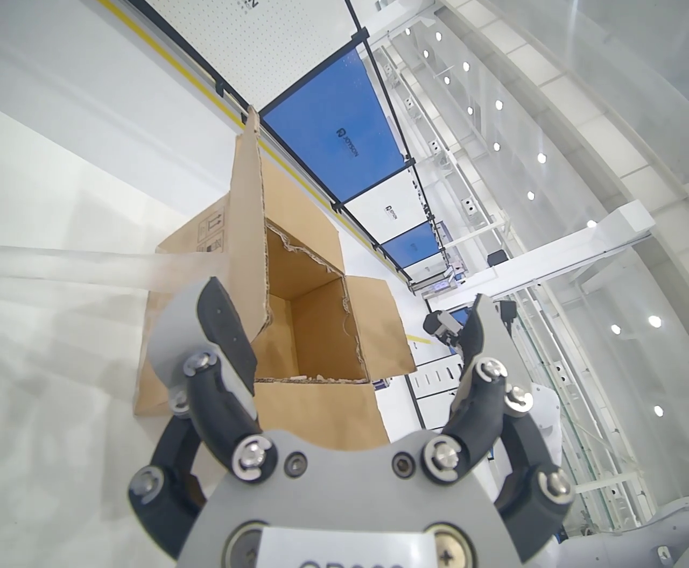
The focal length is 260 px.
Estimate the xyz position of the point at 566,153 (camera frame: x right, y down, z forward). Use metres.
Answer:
(4.370, -2.638, 4.889)

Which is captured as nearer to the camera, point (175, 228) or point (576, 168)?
point (175, 228)

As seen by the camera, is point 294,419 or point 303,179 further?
point 303,179

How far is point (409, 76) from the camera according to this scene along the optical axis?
6592mm

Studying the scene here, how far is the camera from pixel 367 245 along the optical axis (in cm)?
413.8

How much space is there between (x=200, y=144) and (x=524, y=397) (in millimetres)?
1896

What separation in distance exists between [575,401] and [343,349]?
24.986 ft

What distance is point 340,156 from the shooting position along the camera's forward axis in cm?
266.1

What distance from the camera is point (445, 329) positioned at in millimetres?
496

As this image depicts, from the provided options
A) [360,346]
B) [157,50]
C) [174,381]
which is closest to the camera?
[174,381]

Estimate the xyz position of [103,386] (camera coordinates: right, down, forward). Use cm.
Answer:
(-26.9, 11.2, 26.3)

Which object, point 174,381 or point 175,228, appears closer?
point 174,381

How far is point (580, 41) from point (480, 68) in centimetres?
216.2

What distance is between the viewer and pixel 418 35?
641.0cm

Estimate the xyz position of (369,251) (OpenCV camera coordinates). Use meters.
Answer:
(0.322, -0.512, 4.110)

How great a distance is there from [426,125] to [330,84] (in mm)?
5247

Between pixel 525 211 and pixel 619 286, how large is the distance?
2.511 m

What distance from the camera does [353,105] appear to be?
7.260 ft

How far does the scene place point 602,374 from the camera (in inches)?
205.88

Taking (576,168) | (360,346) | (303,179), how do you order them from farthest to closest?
(576,168)
(303,179)
(360,346)

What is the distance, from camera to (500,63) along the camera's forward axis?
5239 mm

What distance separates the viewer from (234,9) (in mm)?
1481

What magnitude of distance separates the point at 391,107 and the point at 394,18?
509.8 cm
